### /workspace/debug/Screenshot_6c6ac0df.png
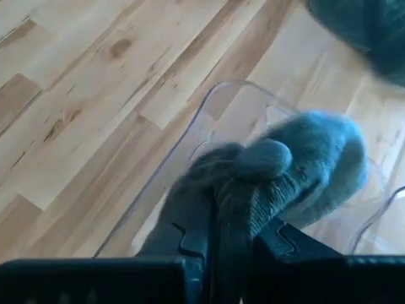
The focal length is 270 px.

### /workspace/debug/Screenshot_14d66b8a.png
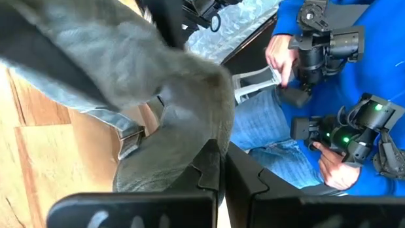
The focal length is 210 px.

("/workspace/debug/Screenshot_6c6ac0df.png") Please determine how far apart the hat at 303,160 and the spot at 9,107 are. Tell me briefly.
Roughly 0.323 m in a straight line.
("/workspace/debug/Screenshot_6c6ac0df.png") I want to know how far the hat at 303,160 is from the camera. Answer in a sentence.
The camera is 0.097 m from the hat at 303,160.
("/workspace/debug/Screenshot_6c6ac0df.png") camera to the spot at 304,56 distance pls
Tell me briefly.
About 0.389 m from the camera.
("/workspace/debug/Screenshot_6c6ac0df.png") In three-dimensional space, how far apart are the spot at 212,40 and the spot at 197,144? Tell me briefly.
About 0.151 m apart.
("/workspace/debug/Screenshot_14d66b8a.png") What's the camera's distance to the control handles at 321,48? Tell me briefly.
0.492 m from the camera.
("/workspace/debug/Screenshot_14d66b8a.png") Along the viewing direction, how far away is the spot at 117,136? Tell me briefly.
Somewhere near 0.238 m.
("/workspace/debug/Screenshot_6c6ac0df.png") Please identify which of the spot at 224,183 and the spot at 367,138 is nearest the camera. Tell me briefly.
Closer: the spot at 224,183
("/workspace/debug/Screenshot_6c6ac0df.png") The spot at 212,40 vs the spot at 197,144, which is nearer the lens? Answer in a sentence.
That would be the spot at 197,144.
